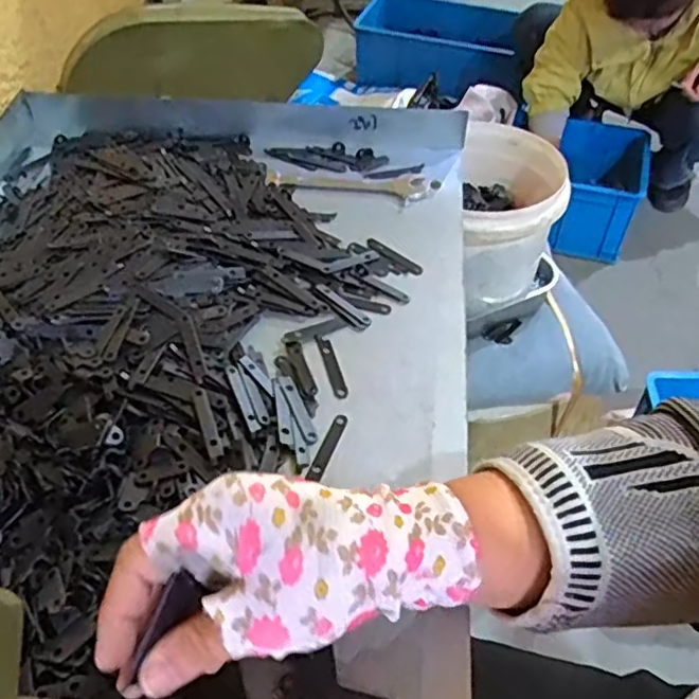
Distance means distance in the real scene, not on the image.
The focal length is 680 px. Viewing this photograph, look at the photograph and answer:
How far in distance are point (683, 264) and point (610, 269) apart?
0.17 metres

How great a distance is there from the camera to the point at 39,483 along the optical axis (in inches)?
14.45

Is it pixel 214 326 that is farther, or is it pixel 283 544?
pixel 214 326

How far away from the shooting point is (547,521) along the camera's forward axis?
0.907 ft

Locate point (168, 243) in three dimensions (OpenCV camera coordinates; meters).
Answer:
(-0.132, -0.078, 0.493)

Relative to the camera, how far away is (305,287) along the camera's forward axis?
1.584 feet

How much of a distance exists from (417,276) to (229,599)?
0.30 m

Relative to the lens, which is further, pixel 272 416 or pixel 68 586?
pixel 272 416

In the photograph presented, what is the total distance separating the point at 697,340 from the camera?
161.7 cm

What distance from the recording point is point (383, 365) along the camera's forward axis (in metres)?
0.44

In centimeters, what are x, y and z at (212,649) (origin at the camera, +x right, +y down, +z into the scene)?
(-5.3, 11.6, 26.2)

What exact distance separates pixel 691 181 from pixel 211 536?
6.266 feet

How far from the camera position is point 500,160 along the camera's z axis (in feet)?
2.68

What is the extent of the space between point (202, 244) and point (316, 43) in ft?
4.24

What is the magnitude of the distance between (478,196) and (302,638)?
633 millimetres

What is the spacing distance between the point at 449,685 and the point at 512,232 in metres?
0.47

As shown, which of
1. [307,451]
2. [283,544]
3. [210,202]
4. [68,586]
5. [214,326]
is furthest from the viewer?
[210,202]

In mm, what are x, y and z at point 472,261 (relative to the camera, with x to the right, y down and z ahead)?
(129, -93, 707)

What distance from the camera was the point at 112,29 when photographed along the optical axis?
55.66 inches

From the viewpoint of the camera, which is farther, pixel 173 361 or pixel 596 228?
pixel 596 228

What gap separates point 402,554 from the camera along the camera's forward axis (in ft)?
0.88

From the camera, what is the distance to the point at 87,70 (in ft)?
4.69

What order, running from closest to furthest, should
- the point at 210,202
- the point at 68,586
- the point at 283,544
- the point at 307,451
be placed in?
the point at 283,544, the point at 68,586, the point at 307,451, the point at 210,202
